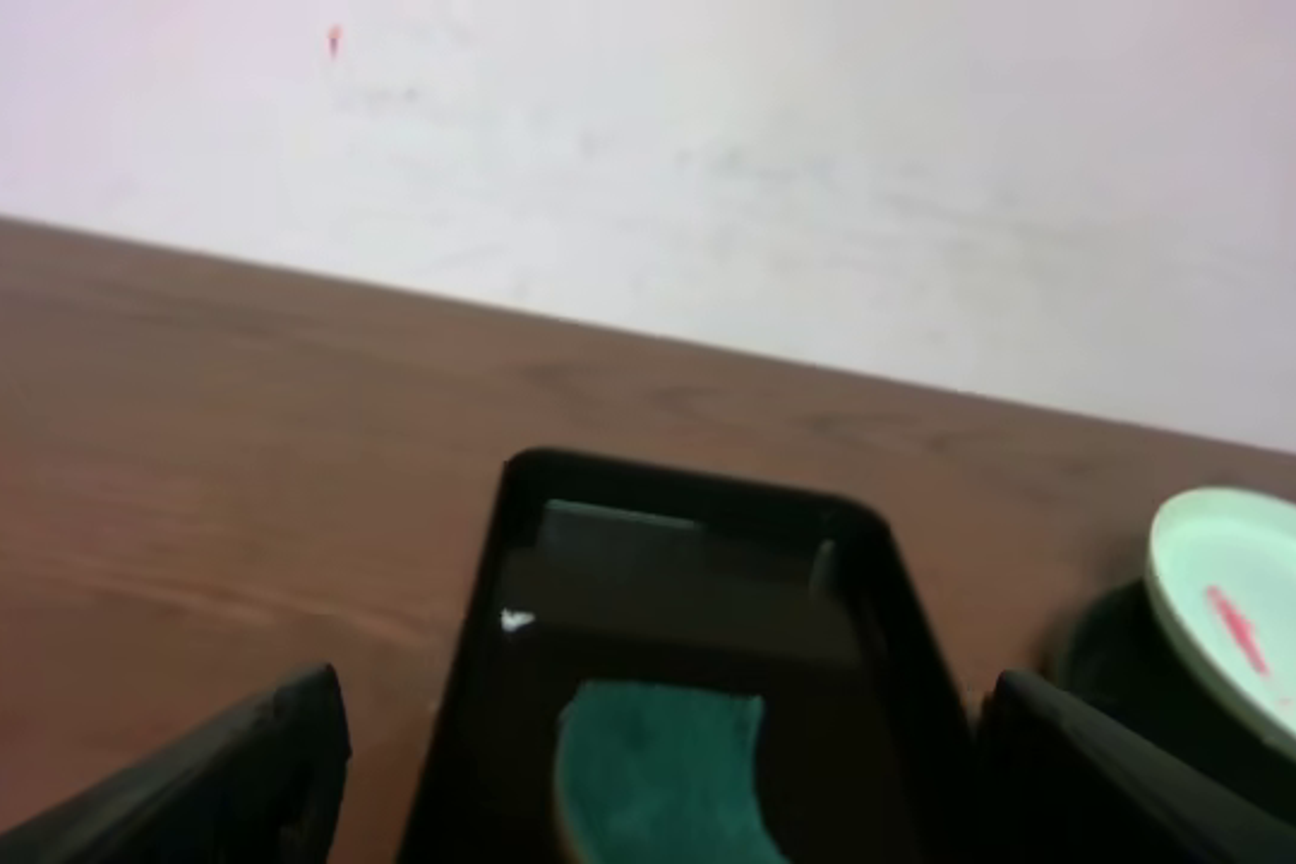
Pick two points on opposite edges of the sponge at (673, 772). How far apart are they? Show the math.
Real size ≈ 6.9 cm
Opposite edges: (555, 772), (752, 772)
Size in the image = 752 - 555 = 197 px
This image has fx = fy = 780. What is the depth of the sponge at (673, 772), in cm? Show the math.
Distance from the camera = focal length · real size / size in the image = 780 · 6.9 / 197 = 27.3 cm
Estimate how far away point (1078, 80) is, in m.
0.534
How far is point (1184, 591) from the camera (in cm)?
40.7
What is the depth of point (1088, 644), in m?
0.385
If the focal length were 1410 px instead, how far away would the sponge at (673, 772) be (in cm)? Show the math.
Distance from the camera = focal length · real size / size in the image = 1410 · 6.9 / 197 = 49.4 cm
